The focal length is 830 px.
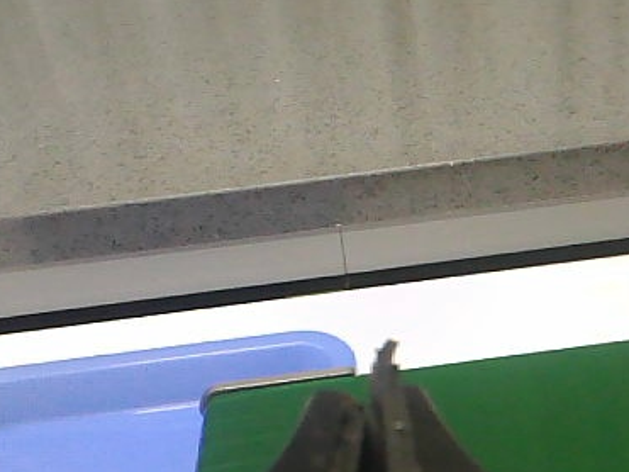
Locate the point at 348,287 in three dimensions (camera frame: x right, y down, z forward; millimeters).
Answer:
(25, 38, 616)

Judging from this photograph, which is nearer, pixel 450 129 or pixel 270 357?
pixel 270 357

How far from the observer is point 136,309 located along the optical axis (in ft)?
2.046

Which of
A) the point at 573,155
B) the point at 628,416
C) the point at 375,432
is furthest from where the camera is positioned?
the point at 573,155

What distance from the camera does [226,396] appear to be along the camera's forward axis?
1.393 ft

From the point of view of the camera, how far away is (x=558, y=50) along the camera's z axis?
70.1 cm

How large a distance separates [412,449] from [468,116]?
0.540 meters

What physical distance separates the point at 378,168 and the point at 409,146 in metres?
0.038

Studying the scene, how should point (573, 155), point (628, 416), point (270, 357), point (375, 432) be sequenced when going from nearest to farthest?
1. point (375, 432)
2. point (628, 416)
3. point (270, 357)
4. point (573, 155)

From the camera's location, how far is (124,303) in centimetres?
62.0

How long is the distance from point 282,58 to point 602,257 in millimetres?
347

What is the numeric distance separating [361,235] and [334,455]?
1.631 feet

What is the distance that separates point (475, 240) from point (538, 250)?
49mm

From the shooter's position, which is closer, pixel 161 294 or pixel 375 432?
pixel 375 432

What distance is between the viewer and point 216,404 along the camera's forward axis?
42.1 centimetres

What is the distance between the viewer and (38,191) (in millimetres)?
596

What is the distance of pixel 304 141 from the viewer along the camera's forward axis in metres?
0.612

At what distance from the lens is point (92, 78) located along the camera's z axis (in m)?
0.787

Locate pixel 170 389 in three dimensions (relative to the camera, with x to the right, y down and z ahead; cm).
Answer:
(-8.9, 9.5, 52.1)

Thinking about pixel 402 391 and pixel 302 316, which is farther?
pixel 302 316

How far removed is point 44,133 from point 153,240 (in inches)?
6.73

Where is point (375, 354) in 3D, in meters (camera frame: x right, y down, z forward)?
(0.040, 0.077, 0.543)

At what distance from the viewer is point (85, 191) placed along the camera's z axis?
0.589m
